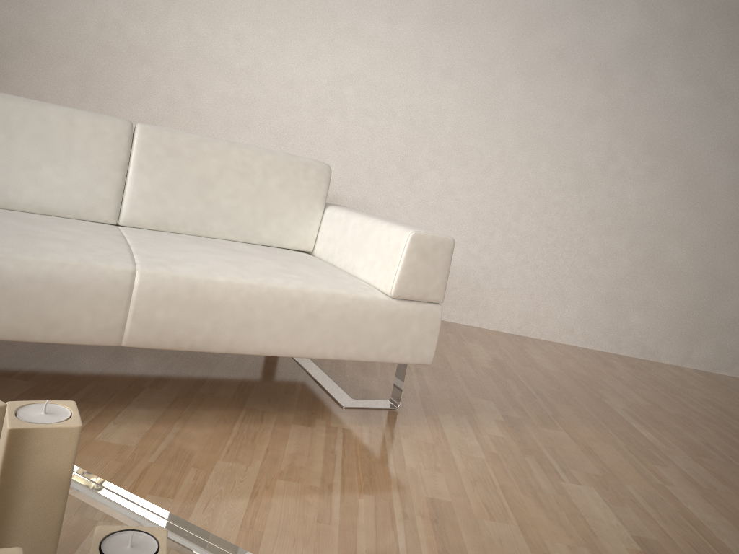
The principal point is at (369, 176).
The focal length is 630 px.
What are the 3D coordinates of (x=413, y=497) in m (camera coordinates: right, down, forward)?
(0.10, 0.73, 1.44)

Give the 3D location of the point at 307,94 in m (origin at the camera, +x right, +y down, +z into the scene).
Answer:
(-0.36, -0.47, 3.64)

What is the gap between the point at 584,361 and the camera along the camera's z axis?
10.8 ft

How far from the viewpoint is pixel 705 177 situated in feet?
12.1

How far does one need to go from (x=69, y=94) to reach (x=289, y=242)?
6.77 ft

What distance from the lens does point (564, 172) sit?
3.67 m

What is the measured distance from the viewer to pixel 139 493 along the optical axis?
4.06 ft

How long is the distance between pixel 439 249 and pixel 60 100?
271 centimetres

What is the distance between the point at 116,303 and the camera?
147cm

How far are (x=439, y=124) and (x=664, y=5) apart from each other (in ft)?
4.90

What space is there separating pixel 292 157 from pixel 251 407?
3.07 feet

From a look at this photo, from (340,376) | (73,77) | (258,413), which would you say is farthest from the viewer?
(73,77)

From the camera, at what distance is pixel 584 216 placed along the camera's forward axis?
368 cm

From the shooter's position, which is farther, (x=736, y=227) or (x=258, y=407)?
(x=736, y=227)

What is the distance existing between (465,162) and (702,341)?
1735 millimetres

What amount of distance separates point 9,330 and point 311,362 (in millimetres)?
1140

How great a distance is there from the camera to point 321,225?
2351mm

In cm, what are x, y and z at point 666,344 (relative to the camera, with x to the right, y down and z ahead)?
(173, 98, 368)

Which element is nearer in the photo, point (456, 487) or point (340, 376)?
point (456, 487)

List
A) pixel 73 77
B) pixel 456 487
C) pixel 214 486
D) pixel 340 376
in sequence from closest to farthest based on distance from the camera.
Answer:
pixel 214 486, pixel 456 487, pixel 340 376, pixel 73 77

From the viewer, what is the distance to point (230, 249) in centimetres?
196

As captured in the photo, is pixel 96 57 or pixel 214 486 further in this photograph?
pixel 96 57

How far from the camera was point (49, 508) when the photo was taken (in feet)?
2.03
